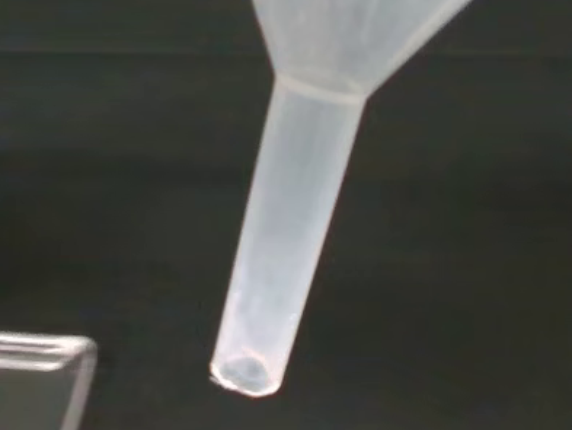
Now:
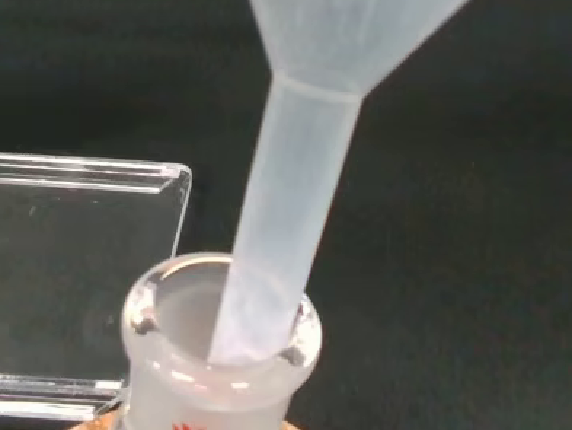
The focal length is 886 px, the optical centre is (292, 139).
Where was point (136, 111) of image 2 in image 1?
[43, 269]
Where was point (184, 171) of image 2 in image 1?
[88, 345]
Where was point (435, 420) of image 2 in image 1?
out of view
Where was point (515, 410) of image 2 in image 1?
out of view
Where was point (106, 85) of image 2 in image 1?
[15, 237]
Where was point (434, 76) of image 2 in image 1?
[360, 226]
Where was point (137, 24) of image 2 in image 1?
[56, 164]
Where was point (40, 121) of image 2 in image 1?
out of view
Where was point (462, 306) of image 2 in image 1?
out of view
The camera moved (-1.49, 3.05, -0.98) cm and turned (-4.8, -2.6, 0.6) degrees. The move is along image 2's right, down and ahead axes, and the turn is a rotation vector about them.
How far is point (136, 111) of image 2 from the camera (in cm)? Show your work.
Same point in image 1: (43, 269)
Lens distortion: small
Corrected for the turn = (43, 269) rotated by (4.8, 2.6, -0.6) degrees = (89, 195)
Disparity in y = 195 − 111 = 84 px
Pixels from centre = 195 − 139 = 56 px
Depth = (focal length × move down − pixels from centre × move ahead) / disparity = (886 × 3.05 − 56 × (-0.98)) / 84 = (2702.3 − (-54.88)) / 84 = 2757.18 / 84 = 32.8 cm
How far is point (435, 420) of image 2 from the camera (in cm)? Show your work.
Same point in image 1: out of view, so can't triangulate
Depth by eye ≈ 21.9 cm
